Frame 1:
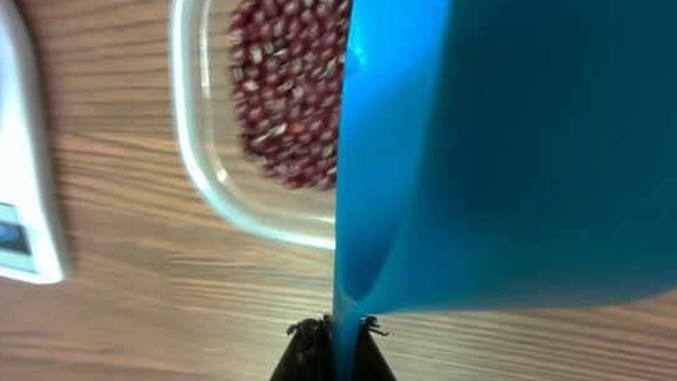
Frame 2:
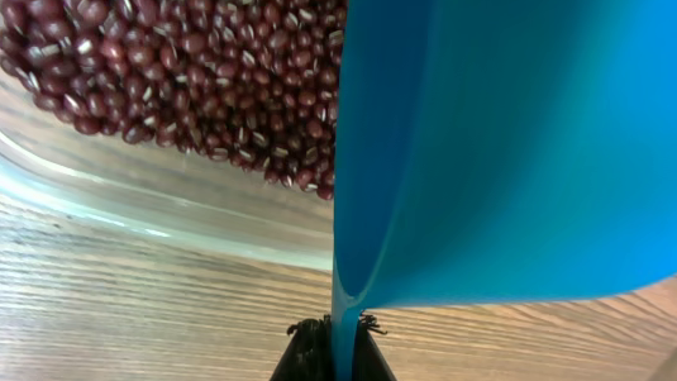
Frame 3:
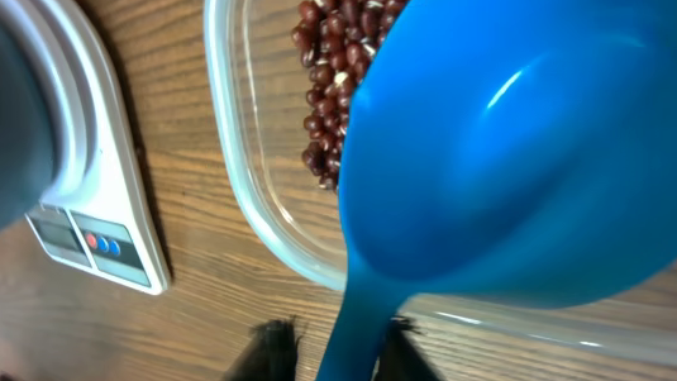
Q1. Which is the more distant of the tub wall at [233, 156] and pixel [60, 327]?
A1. pixel [60, 327]

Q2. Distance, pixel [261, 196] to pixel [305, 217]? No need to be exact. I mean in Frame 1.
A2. 2 centimetres

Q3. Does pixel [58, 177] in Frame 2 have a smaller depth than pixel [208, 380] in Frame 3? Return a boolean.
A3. true

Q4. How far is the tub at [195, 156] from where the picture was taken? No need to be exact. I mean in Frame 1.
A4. 16 centimetres

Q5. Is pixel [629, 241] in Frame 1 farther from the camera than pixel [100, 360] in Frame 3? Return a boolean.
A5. false

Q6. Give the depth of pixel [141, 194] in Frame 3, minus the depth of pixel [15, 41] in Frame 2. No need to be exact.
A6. 16 centimetres

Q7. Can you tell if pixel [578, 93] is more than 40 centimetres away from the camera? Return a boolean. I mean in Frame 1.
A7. false

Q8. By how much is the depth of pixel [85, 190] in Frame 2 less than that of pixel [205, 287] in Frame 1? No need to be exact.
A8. 9 centimetres

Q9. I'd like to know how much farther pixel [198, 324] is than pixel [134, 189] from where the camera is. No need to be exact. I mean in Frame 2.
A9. 4 centimetres

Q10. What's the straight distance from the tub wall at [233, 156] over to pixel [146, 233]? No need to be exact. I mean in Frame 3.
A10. 18 centimetres

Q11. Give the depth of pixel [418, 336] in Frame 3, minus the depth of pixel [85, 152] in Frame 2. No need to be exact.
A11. 4 centimetres

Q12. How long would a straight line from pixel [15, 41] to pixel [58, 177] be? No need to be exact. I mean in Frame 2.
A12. 8 centimetres

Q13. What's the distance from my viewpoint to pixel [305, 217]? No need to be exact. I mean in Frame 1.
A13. 16 centimetres

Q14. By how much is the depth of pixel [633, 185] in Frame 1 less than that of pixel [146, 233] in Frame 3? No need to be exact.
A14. 10 centimetres

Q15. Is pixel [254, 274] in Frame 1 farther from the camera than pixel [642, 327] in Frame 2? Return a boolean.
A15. false

